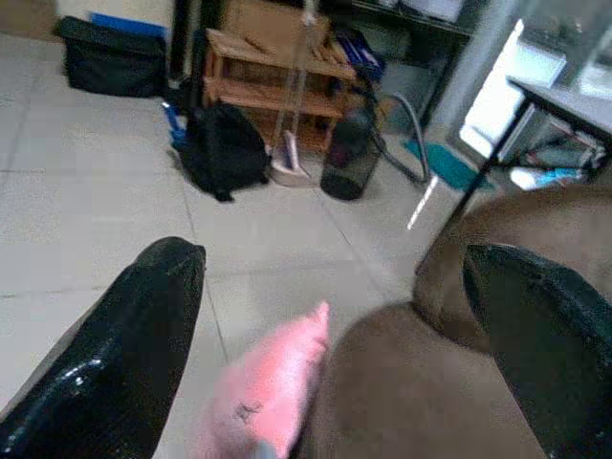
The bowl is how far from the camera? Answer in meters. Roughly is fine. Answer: no bowl visible
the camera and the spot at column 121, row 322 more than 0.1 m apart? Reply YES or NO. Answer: NO
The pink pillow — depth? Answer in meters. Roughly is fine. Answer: about 0.58 m
